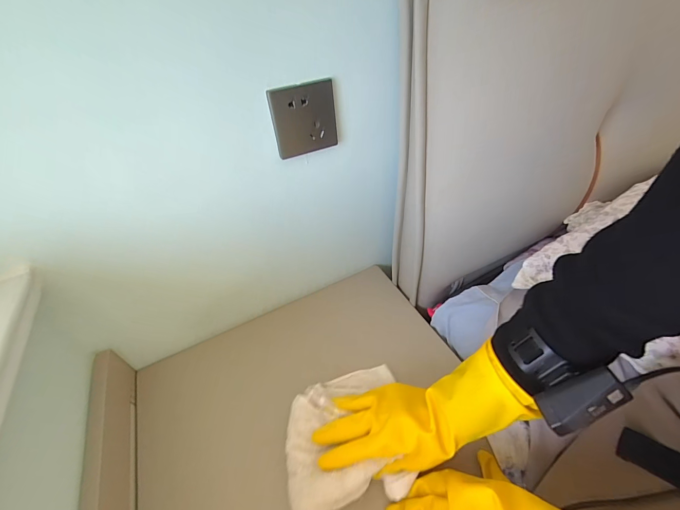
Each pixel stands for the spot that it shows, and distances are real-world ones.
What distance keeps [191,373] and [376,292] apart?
0.377m

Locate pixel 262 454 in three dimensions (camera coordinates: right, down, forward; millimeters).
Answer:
(-138, 355, 565)

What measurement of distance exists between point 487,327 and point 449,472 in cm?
21.0

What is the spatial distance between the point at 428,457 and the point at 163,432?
0.420m

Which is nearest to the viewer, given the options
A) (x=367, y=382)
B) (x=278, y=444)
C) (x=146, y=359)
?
(x=367, y=382)

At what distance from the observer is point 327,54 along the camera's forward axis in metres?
0.387

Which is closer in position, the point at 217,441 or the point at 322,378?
the point at 217,441

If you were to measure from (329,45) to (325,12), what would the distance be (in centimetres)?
5.3

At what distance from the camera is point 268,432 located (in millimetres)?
588

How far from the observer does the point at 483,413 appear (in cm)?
33.4

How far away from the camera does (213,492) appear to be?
50.2 centimetres

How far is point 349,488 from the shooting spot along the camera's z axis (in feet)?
1.171

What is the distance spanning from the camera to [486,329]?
0.485m

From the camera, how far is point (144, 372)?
1.725 ft

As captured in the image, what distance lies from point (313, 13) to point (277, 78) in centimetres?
11.1

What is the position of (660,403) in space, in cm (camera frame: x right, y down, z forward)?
(34.5, 16.0, 34.1)

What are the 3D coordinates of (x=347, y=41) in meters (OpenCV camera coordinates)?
(0.009, -0.250, 0.372)

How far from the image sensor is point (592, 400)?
27.2 cm

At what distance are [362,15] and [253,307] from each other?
0.486 metres

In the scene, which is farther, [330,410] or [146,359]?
[146,359]

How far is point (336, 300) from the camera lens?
648 mm

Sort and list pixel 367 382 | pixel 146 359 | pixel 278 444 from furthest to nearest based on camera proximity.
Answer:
pixel 278 444 > pixel 146 359 > pixel 367 382

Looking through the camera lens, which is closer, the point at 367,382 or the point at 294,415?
the point at 294,415
